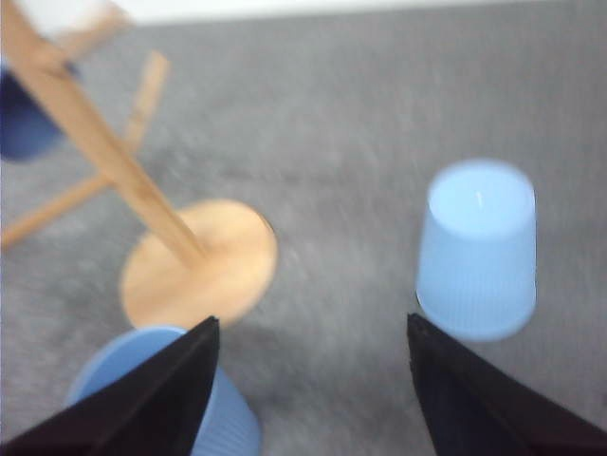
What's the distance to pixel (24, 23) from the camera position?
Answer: About 22 centimeters.
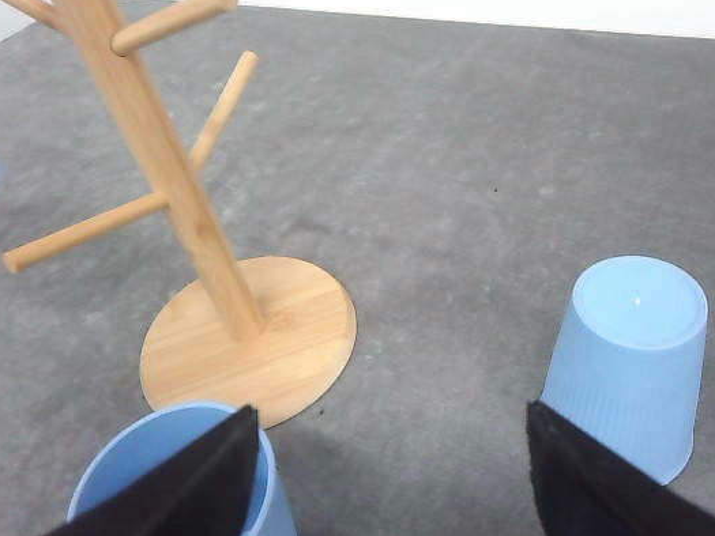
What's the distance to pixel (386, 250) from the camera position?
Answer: About 48 centimeters.
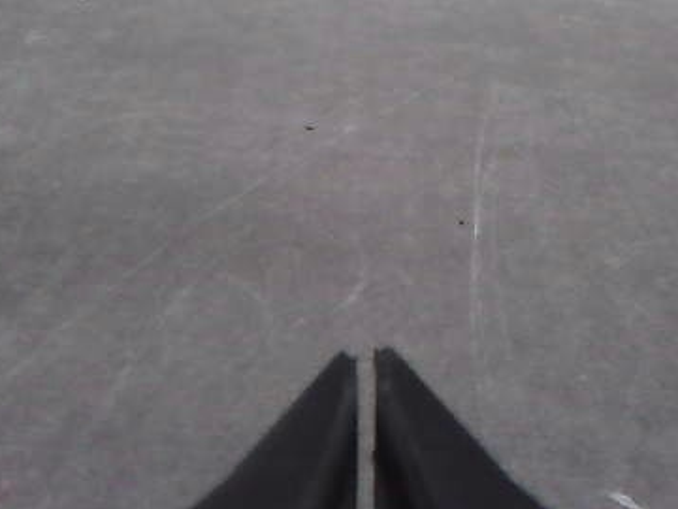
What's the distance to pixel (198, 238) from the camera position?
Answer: About 36 centimeters.
